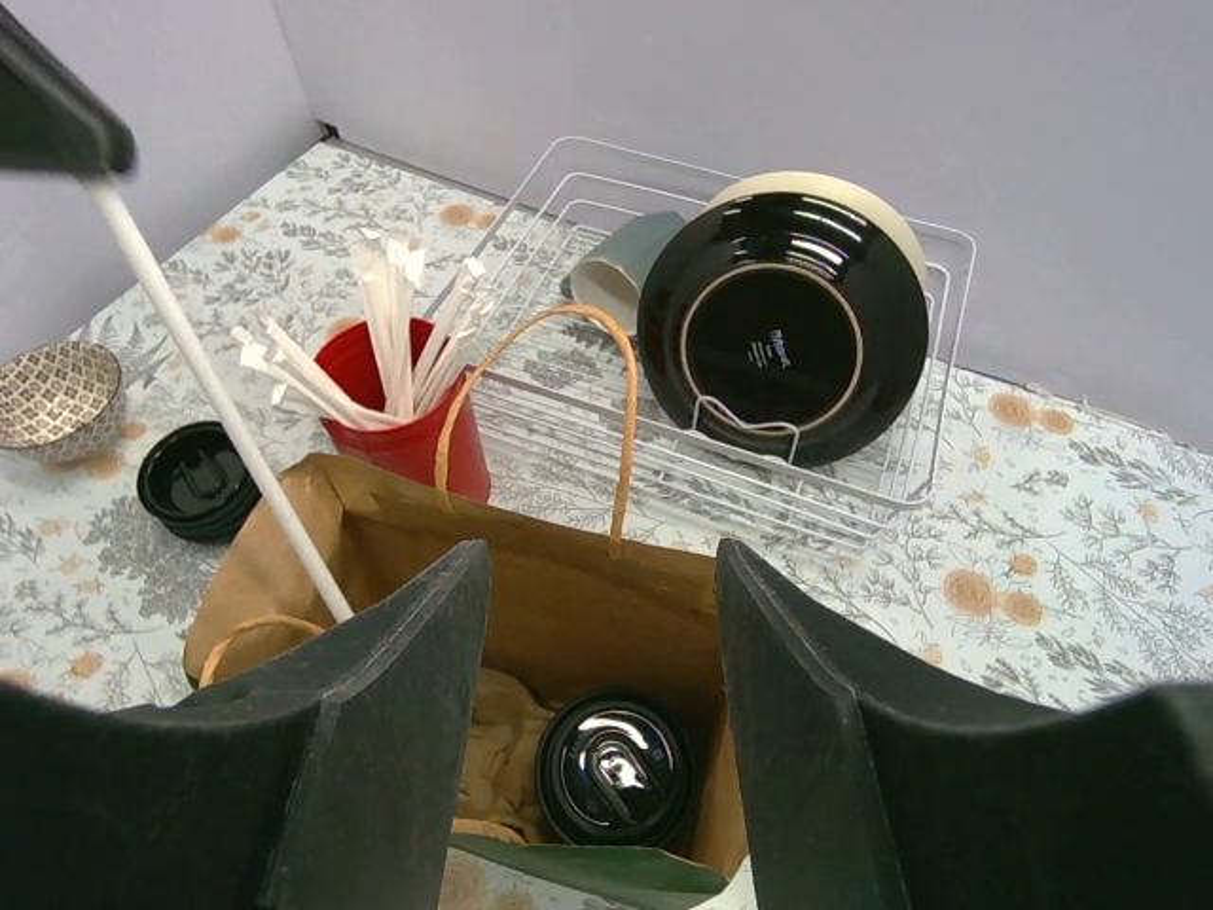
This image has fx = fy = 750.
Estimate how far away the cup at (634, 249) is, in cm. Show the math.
True size ~ 10.3 cm
Opposite edges: (598, 308), (657, 213)
Size in pixels = sqrt((657 - 598)**2 + (308 - 213)**2) = 112 px
Depth = focal length * true size / size in pixels = 750 * 10.3 / 112 = 69.0 cm
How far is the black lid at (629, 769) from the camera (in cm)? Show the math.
True size ~ 8.3 cm
Opposite edges: (537, 769), (692, 769)
Size in pixels = 692 - 537 = 155 px
Depth = focal length * true size / size in pixels = 750 * 8.3 / 155 = 40.2 cm
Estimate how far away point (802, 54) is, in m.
0.606
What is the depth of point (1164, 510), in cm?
62.4
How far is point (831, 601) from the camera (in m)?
0.577
